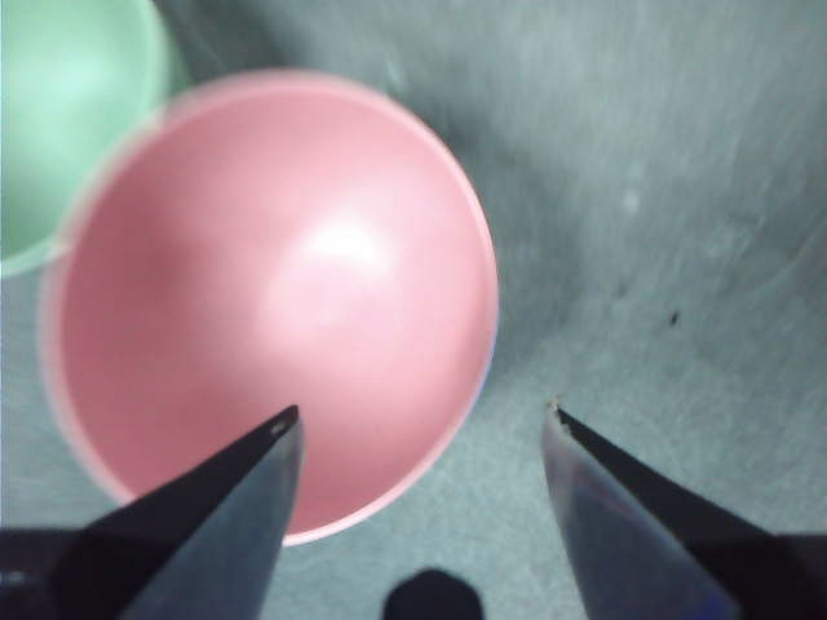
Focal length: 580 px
[request] In gripper-forward terms, how far away is the red bowl @ x=286, y=248 from the tips?
(A) 26 cm (B) 13 cm
[reply] (B)
[request] How big is the gap between the gripper tips and the green bowl @ x=91, y=65?
(A) 27 cm (B) 16 cm (C) 46 cm
[reply] (A)
[request] lateral delta fingertips to the red bowl @ x=286, y=248
(A) right 6 cm (B) left 6 cm
[reply] (B)
